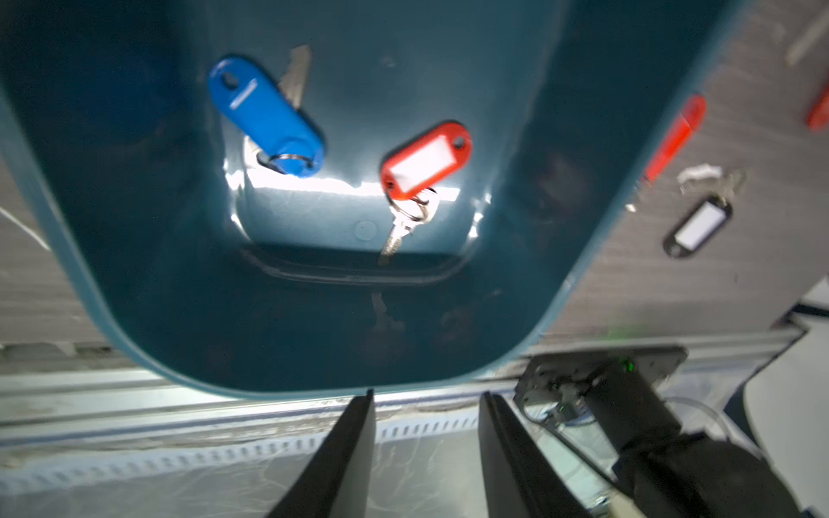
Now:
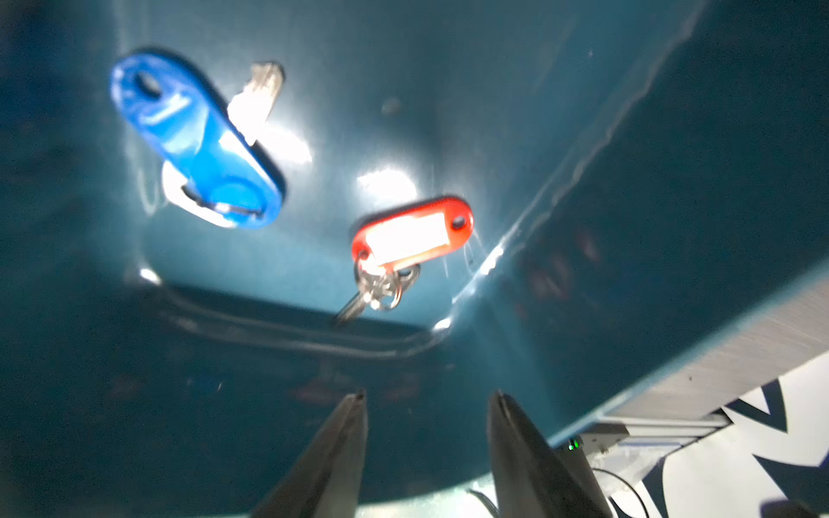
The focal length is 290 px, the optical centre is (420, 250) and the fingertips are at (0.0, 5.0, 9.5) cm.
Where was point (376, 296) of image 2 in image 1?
[409, 226]
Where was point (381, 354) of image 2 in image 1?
[421, 280]
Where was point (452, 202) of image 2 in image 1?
[449, 125]
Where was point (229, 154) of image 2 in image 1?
[284, 120]
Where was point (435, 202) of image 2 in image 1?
[435, 128]
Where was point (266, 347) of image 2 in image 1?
[331, 286]
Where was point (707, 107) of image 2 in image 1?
out of view
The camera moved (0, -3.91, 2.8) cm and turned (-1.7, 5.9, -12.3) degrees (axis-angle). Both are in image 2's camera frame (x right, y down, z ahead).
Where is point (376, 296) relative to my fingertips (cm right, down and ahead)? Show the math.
Match in image 1: (409, 226)
Lens distortion: small
Without the rotation = (409, 226) rotated by (1.7, -5.9, 12.3) degrees = (385, 212)
Shift in y = 212 - 296 = -84 px
Pixels from centre = 212 - 250 = -38 px
Depth = (focal length × move down - pixels from centre × move ahead) / shift = (290 × (-3.91) - (-38) × 2.8) / (-84) = (-1133.9 - (-106.4)) / (-84) = -1027.5 / (-84) = 12.2 cm
Right of the camera = (x - centre x) × depth / focal length = (376 - 420) × 12.2 / 290 = -1.9 cm
Down from the camera = (y - centre y) × depth / focal length = (296 - 250) × 12.2 / 290 = 1.9 cm
From the fingertips = (right, down, depth) - fingertips = (-1.9, 1.9, 12.2) - (0.0, 5.0, 9.5) = (-1.9, -3.1, 2.7) cm
Between the fingers? no
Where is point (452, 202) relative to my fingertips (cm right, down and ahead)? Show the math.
Match in image 1: (449, 125)
Lens distortion: small, but non-square pixels can throw off triangulation
Depth ≈ 10.8 cm
Right of the camera = (x - centre x) × depth / focal length = (452 - 420) × 10.8 / 290 = 1.2 cm
Down from the camera = (y - centre y) × depth / focal length = (202 - 250) × 10.8 / 290 = -1.8 cm
From the fingertips = (right, down, depth) - fingertips = (1.2, -1.8, 10.8) - (0.0, 5.0, 9.5) = (1.2, -6.8, 1.3) cm
Between the fingers? no
